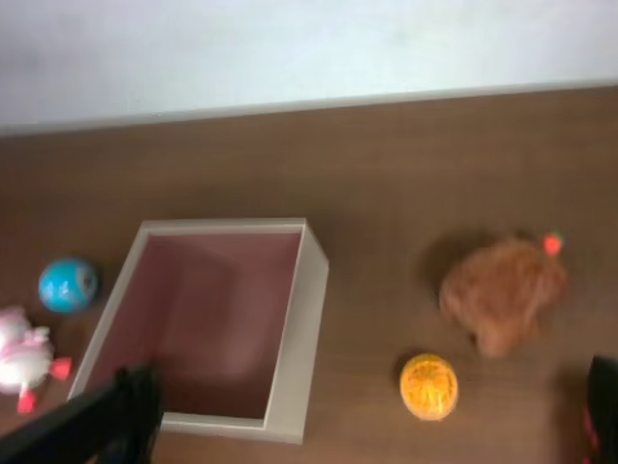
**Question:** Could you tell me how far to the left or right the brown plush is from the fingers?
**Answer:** 12.1 cm right

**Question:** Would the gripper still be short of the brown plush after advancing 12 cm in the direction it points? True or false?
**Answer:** true

